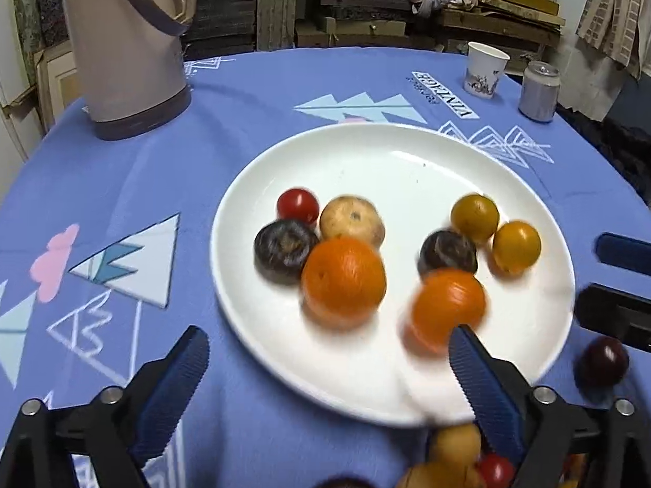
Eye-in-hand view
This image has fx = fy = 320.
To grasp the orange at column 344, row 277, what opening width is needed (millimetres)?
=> roughly 46 mm
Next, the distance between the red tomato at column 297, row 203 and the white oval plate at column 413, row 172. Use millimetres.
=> About 128 mm, straight-line.
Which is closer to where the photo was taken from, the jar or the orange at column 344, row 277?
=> The orange, I think.
